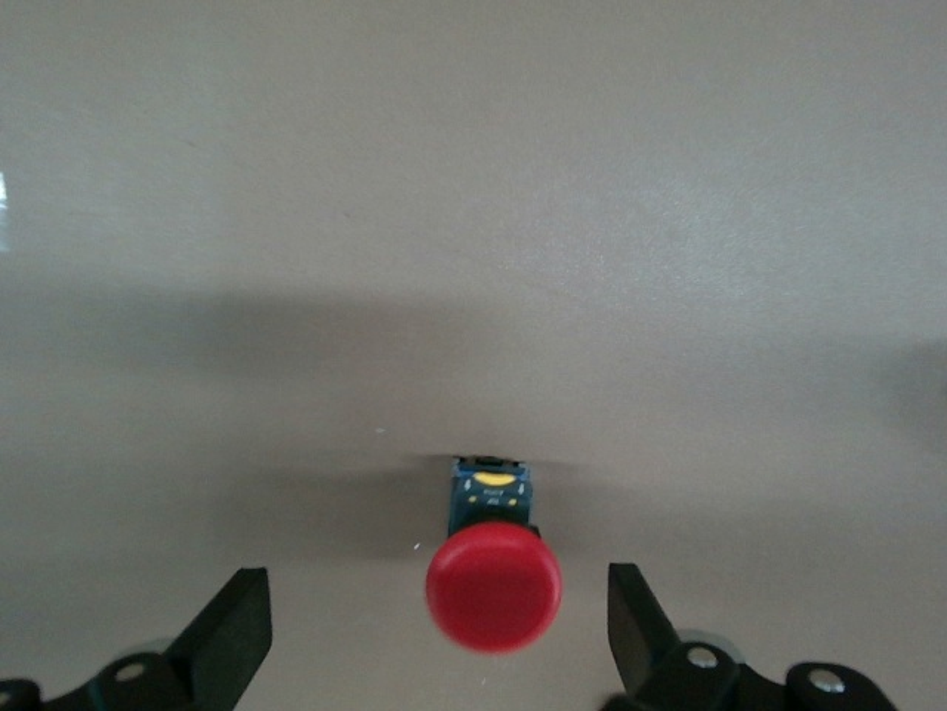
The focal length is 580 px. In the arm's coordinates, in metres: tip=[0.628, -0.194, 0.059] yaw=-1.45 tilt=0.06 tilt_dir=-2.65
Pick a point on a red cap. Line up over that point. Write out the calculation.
Red cap: at (494, 585)
Going straight down, the gripper lands at: (442, 578)
Offset right in the image ≈ 0.015 m
Offset up in the image ≈ -0.003 m
Image right, in the arm's axes = (cos(yaw), sin(yaw)) = (cos(-1.45), sin(-1.45)) = (0.121, -0.993)
Image up, in the arm's axes = (-sin(yaw), cos(yaw)) = (0.993, 0.121)
Move = offset right × image right + offset up × image up = 0.015 × (0.121, -0.993) + (-0.003) × (0.993, 0.121) = (-0.001, -0.015) m
Target = tip + move = (0.628, -0.194) + (-0.001, -0.015) = (0.627, -0.209) m
Distance to move = √((-0.001)² + (-0.015)²) = 0.015 m
Lined up before moving (within 0.02 m)? 0.015 < 0.02, so yes
